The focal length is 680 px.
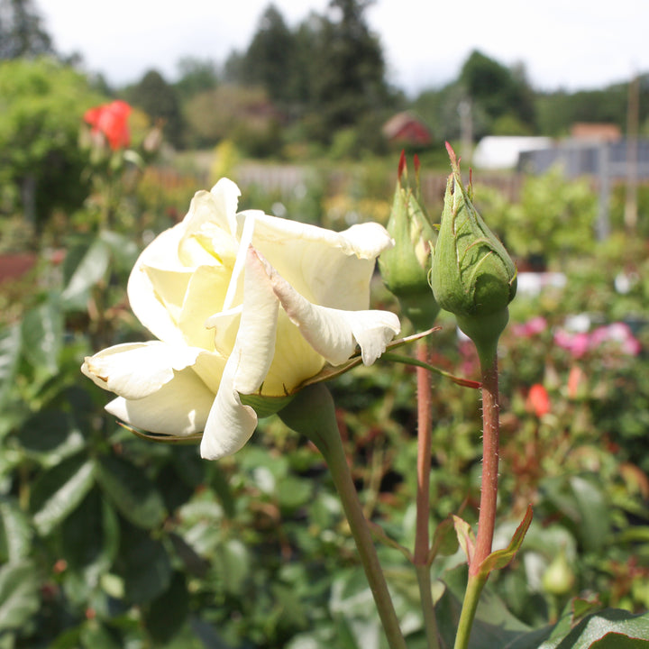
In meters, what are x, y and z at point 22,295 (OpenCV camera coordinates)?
(-1.04, -0.10, 2.35)

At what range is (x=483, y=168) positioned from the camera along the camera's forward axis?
18.6 metres

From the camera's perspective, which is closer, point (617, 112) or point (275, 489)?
point (275, 489)

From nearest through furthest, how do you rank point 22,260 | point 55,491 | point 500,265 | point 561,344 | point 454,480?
point 500,265
point 55,491
point 454,480
point 561,344
point 22,260

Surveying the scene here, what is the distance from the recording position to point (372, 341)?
0.77ft

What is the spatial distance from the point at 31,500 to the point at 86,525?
0.07 m

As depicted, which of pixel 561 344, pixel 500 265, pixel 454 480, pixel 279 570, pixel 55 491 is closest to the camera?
pixel 500 265

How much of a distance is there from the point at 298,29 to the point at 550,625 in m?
36.8

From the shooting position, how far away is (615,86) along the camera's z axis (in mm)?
30406

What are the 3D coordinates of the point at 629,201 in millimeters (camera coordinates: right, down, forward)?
(4423, -1784, 9875)

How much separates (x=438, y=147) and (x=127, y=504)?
17425 millimetres

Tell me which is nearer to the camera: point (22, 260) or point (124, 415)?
point (124, 415)

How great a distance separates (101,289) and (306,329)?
2.72ft

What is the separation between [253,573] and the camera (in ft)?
3.81

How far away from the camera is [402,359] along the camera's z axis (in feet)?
0.83

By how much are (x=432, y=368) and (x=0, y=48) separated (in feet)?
99.3

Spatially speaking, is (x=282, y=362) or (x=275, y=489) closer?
(x=282, y=362)

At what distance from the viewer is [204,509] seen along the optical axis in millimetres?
1238

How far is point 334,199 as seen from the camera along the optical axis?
9.69m

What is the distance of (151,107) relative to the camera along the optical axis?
1168 inches

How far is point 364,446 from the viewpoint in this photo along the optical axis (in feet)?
6.48

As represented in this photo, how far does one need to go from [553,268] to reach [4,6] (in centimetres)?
2802

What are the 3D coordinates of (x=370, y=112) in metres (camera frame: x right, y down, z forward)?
(1.66, -7.75, 24.88)
